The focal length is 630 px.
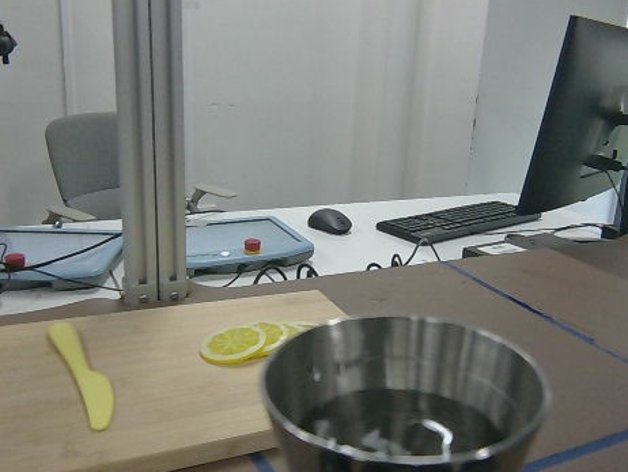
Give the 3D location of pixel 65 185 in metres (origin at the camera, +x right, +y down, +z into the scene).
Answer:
(-0.760, -0.154, 1.971)

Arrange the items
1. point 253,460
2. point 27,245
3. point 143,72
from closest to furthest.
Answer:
1. point 253,460
2. point 143,72
3. point 27,245

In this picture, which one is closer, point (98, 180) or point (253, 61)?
point (98, 180)

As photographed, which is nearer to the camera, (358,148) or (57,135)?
(57,135)

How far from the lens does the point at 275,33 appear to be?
2.67 metres

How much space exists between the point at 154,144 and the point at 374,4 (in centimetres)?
234.9

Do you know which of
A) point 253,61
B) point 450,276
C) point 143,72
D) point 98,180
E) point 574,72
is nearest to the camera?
point 143,72

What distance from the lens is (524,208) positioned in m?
1.02

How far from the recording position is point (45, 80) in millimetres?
2328

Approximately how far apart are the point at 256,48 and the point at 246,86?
16.0 cm

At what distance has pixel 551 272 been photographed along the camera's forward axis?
34.33 inches

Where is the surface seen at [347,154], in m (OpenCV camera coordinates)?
(0.158, -0.386, 2.987)

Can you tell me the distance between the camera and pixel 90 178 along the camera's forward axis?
2035 mm

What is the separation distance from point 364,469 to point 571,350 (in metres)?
0.55

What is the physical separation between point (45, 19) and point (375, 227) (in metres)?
1.58

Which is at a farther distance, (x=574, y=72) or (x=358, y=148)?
(x=358, y=148)

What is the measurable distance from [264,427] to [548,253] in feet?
2.12

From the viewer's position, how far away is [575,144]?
3.487 feet

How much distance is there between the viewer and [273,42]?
8.783ft

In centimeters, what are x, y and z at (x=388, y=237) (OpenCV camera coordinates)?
(15.8, 0.3, 134.1)

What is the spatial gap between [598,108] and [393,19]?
1.76 meters

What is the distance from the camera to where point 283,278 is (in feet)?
3.49

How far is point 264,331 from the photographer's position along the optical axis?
1.900ft
